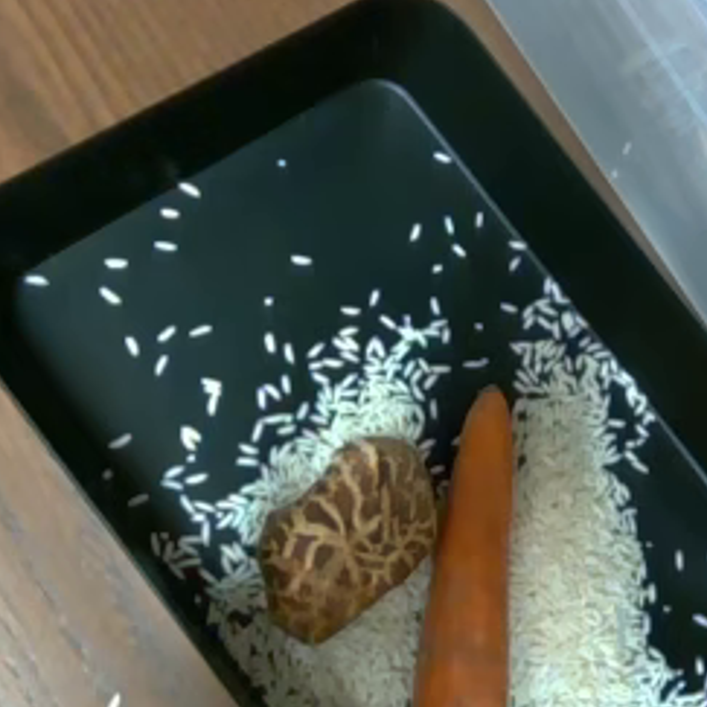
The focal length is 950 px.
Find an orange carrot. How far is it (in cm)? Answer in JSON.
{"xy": [461, 670], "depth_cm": 26.9}
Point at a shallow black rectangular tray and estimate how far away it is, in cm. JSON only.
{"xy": [370, 91], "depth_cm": 34.6}
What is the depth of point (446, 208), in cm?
34.2
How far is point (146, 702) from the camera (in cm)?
26.9
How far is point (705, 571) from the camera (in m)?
0.330
